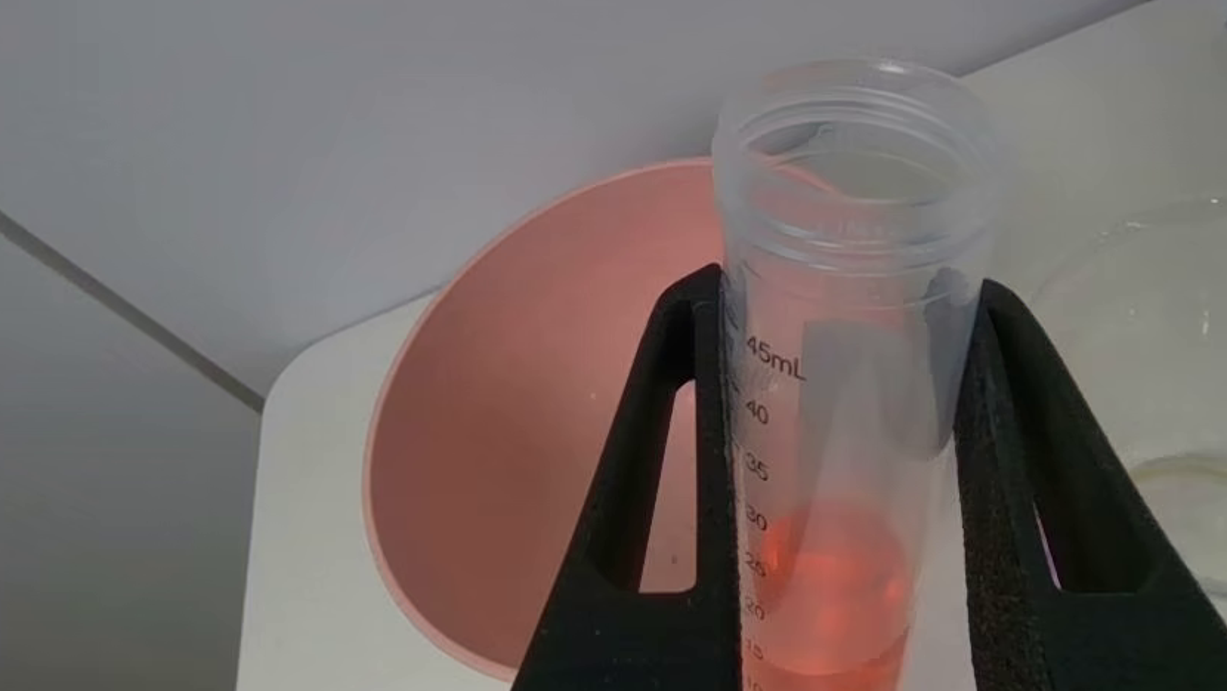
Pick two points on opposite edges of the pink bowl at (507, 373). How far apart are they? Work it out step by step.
Physical size ~ 13.5 cm
Opposite edges: (407, 613), (625, 173)
Apparent size = sqrt((625 - 407)**2 + (613 - 173)**2) = 491 px
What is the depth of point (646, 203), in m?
0.287
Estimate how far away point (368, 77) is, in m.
0.307
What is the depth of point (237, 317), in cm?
37.1
